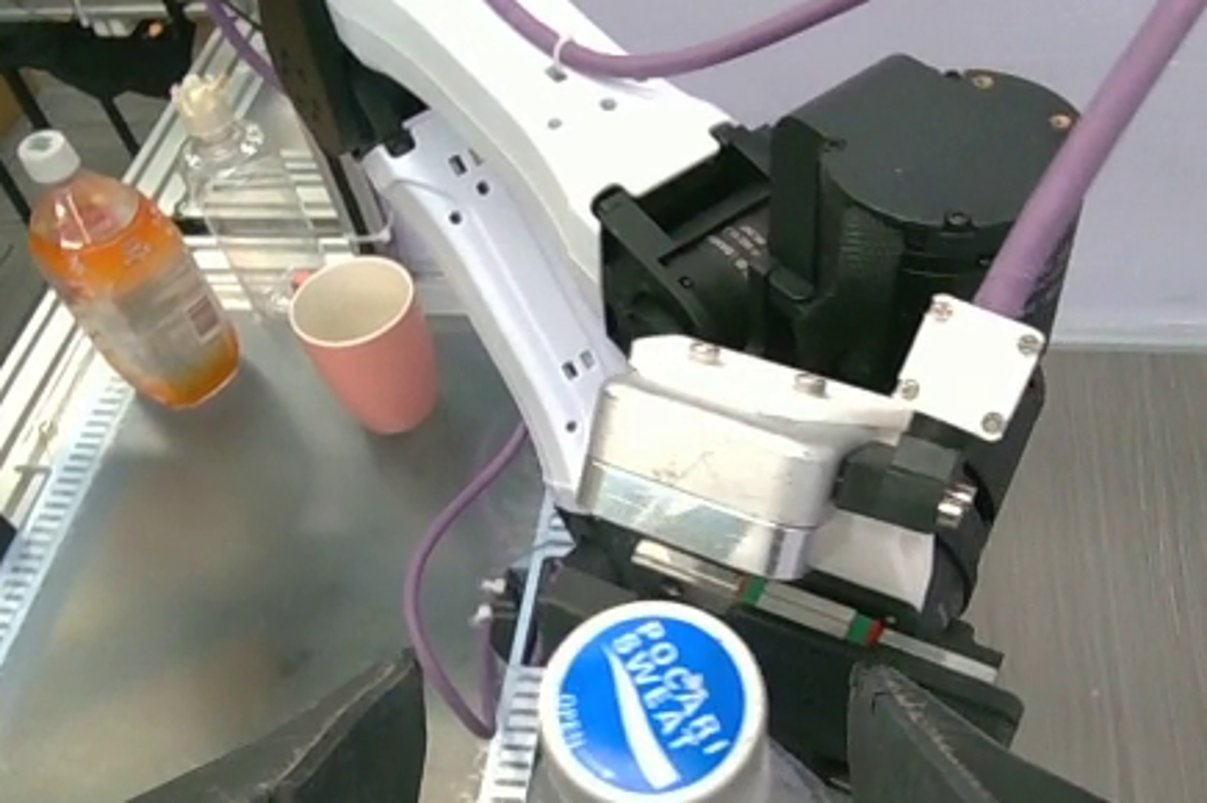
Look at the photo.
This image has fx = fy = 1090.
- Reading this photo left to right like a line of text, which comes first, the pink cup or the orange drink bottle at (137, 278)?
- The orange drink bottle.
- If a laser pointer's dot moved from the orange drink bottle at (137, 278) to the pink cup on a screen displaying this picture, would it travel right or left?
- Right.
